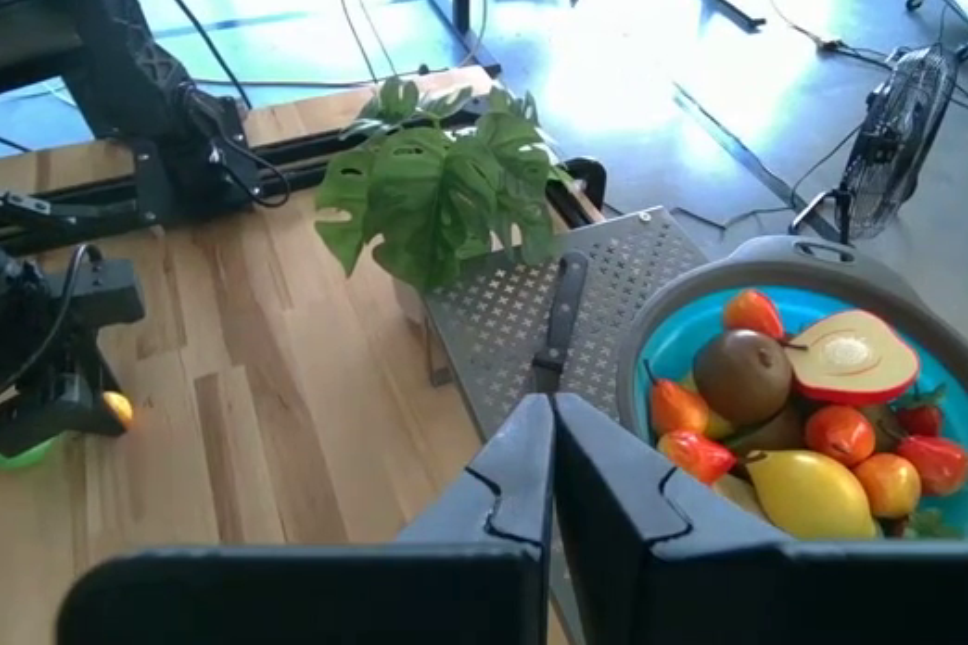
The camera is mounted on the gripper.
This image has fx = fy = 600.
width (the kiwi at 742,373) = 0.05 metres.
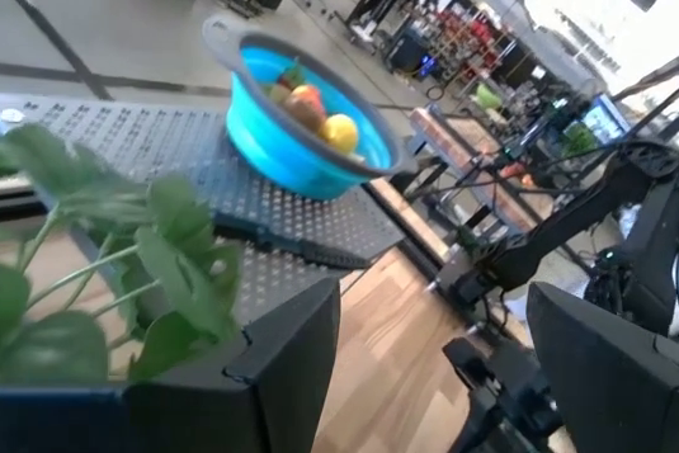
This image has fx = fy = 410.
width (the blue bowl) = 0.16 metres.
